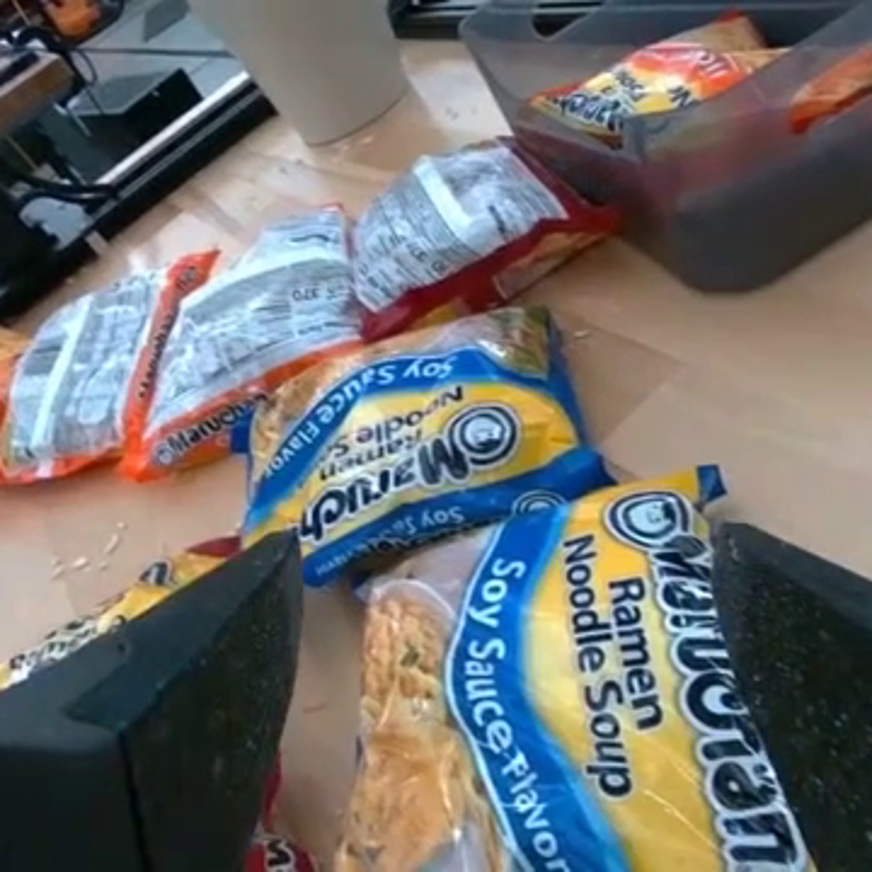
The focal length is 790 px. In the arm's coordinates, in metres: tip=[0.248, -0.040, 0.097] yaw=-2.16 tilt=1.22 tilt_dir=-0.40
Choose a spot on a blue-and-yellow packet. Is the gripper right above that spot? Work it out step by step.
Blue-and-yellow packet: at (565, 754)
Going straight down, the gripper lands at: (655, 768)
Error right in the image: about -0.018 m
Error up in the image: about 0.005 m
Image right, in the arm's axes = (cos(yaw), sin(yaw)) = (cos(-2.16), sin(-2.16)) = (-0.556, -0.831)
Image up, in the arm's axes = (-sin(yaw), cos(yaw)) = (0.831, -0.556)
Move = error right * image right + error up * image up = -0.018 * (-0.556, -0.831) + 0.005 * (0.831, -0.556) = (0.014, 0.012) m
Goal = tip + move = (0.248, -0.040) + (0.014, 0.012) = (0.262, -0.028) m
Length of the move = sqrt(0.014^2 + 0.012^2) = 0.018 m
Lined up (within 0.02 m)? 0.018 < 0.02, so yes
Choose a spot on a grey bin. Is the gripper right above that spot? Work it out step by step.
Grey bin: at (737, 192)
Going straight down, the gripper lands at: (655, 768)
Error right in the image: about 0.065 m
Error up in the image: about 0.180 m
Image right, in the arm's axes = (cos(yaw), sin(yaw)) = (cos(-2.16), sin(-2.16)) = (-0.556, -0.831)
Image up, in the arm's axes = (-sin(yaw), cos(yaw)) = (0.831, -0.556)
Move = error right * image right + error up * image up = 0.065 * (-0.556, -0.831) + 0.180 * (0.831, -0.556) = (0.113, -0.154) m
Goal = tip + move = (0.248, -0.040) + (0.113, -0.154) = (0.361, -0.194) m
Length of the move = sqrt(0.113^2 + (-0.154)^2) = 0.191 m
Lined up (within 0.02 m)? 0.191 >= 0.02, so no
